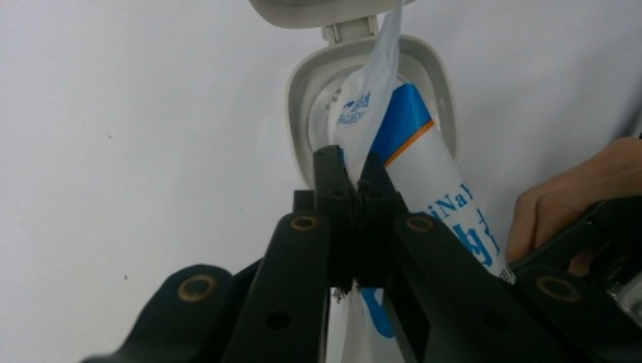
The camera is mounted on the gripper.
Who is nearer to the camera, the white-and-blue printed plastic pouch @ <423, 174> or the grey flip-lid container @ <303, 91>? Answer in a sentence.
The white-and-blue printed plastic pouch is closest.
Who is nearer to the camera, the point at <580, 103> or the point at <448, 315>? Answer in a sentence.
The point at <448, 315> is closest.
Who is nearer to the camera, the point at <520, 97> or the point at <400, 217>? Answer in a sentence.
The point at <400, 217> is closest.
